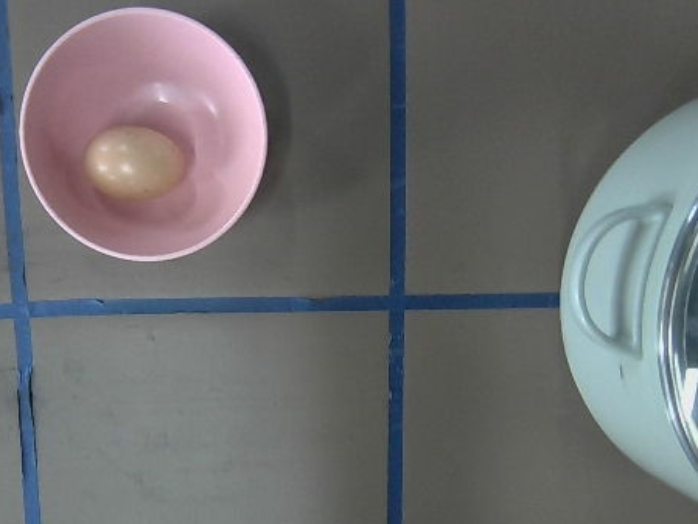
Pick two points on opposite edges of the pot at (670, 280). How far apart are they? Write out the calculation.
Real span ~ 20.4 cm
Edge pixels: (669, 115), (669, 484)
Span in the image = 484 - 115 = 369 px
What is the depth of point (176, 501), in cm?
47.8
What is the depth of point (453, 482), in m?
0.48
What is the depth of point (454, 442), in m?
0.47
